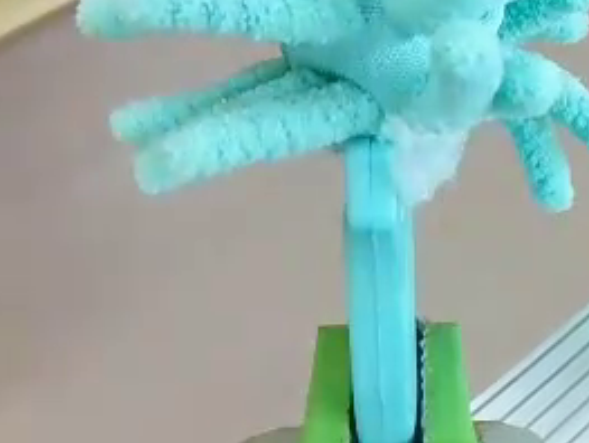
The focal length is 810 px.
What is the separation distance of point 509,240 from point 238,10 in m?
0.578

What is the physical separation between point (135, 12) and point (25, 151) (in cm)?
42.5

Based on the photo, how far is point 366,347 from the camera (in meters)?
0.122

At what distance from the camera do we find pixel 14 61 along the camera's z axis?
1.621 ft

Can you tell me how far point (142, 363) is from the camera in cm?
54.2

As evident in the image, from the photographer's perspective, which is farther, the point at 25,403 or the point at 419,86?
the point at 25,403

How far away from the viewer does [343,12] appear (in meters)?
0.109

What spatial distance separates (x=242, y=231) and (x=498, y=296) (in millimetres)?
228

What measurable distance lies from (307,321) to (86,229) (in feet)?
0.570

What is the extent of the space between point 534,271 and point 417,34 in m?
0.594

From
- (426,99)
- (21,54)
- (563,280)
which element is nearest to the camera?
(426,99)

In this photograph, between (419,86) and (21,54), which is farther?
(21,54)

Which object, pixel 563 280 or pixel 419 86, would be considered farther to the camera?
pixel 563 280

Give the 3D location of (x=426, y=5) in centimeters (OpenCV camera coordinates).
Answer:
(1.7, -2.8, 10.2)

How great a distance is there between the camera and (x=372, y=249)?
11.9 cm

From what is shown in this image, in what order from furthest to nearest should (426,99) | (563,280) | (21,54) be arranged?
(563,280), (21,54), (426,99)

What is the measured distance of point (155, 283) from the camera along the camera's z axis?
1.782 feet

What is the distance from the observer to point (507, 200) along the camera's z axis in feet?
2.132

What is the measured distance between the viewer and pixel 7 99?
49.5 cm

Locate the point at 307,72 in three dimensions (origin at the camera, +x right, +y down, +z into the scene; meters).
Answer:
(0.002, -0.022, 0.121)

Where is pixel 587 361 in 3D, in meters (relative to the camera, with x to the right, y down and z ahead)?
(0.333, 0.164, 0.882)

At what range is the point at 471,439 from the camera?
118 millimetres

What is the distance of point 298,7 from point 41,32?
0.434 m
